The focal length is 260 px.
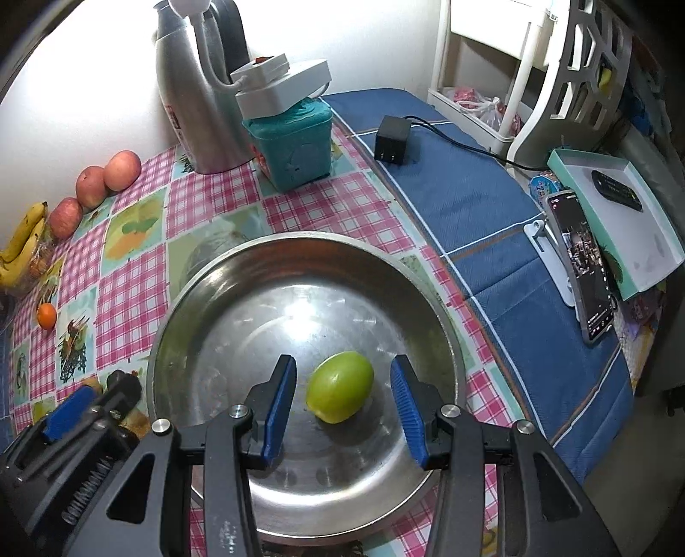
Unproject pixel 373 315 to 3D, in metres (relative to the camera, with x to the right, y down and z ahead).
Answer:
(0.026, 0.017, 0.210)

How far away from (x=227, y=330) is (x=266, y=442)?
0.16m

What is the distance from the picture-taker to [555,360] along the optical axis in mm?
185

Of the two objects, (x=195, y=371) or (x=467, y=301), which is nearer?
(x=195, y=371)

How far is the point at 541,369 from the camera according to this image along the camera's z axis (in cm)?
18.3

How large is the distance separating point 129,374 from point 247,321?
0.14 m

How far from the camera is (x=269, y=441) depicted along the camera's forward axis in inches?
2.63

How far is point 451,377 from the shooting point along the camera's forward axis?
0.16m

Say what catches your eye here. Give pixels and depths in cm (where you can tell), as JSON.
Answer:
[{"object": "green fruit", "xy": [340, 385], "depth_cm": 15.0}, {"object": "phone", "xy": [582, 266]}]

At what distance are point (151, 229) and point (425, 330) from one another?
0.33 metres

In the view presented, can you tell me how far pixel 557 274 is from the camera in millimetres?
223

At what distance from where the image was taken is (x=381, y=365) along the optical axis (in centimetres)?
19.4

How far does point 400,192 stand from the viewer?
0.888 feet

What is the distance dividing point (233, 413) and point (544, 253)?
0.33 meters

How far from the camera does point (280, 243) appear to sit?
0.21 metres

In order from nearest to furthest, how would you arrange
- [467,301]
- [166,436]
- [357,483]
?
[166,436] → [357,483] → [467,301]

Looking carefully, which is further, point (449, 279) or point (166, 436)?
point (449, 279)

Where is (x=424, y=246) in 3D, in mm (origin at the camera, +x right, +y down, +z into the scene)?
(79, -46, 240)
